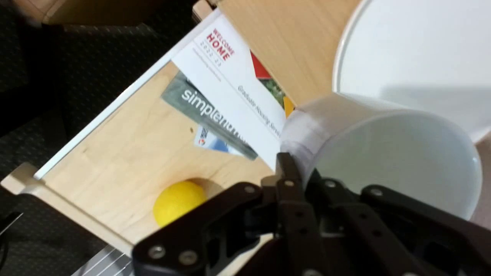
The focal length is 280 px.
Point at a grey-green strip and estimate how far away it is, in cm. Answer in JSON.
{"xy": [209, 114], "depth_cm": 36.5}
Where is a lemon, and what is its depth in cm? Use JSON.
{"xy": [177, 202], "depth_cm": 35.4}
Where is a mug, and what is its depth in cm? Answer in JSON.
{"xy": [395, 165], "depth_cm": 20.2}
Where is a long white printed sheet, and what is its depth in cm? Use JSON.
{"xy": [233, 92], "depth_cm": 35.7}
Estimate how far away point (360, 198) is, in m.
0.123
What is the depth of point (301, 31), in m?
0.312
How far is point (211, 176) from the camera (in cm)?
40.2
